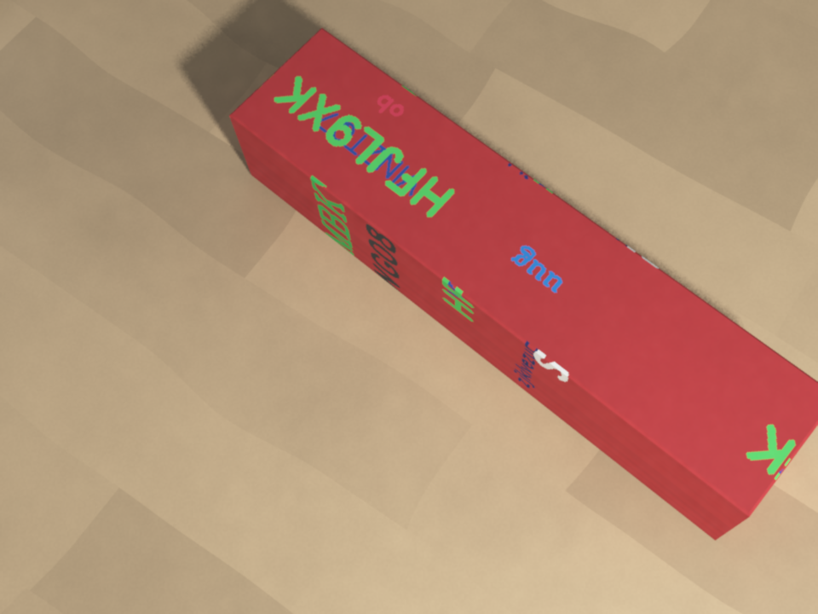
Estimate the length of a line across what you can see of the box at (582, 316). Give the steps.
Real size: about 18.4 cm
Endpoints: (273, 73), (781, 472)
Apparent size = sqrt((781 - 273)^2 + (472 - 73)^2) = 646 px
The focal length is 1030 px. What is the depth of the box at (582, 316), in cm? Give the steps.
Depth = focal length * real size / apparent size = 1030 * 18.4 / 646 = 29.3 cm
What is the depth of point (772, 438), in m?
0.264
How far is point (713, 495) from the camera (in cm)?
26.4
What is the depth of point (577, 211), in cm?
29.1
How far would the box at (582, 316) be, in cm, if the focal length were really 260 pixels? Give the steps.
Depth = focal length * real size / apparent size = 260 * 18.4 / 646 = 7.4 cm
